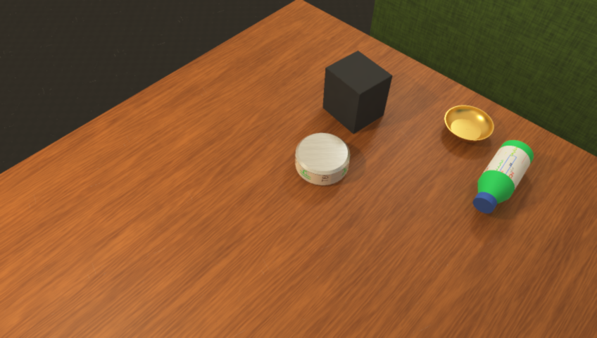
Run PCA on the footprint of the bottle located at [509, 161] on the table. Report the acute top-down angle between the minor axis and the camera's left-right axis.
38 deg.
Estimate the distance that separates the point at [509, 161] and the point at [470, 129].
4.6 in.
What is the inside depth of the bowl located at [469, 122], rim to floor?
0.7 in.
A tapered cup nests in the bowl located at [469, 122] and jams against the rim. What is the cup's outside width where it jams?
3.0 in.
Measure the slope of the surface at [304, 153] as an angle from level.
0 deg.
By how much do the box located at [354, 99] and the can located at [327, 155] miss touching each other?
1.8 in.
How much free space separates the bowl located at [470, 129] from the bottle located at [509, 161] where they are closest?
1.0 in.
